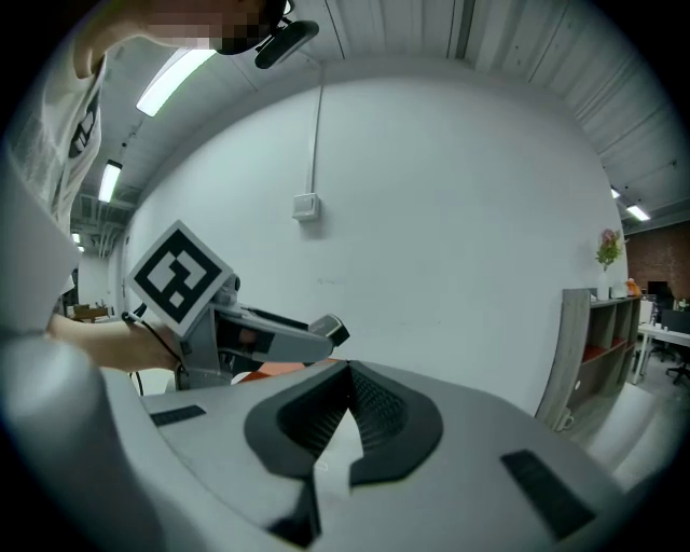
point (226, 239) z-depth = 25.7 in
farther one between point (276, 185) and point (371, 275) = Point (276, 185)
depth at point (395, 197) = 19.5 in
camera proximity point (368, 348) vs point (287, 394) = Point (287, 394)
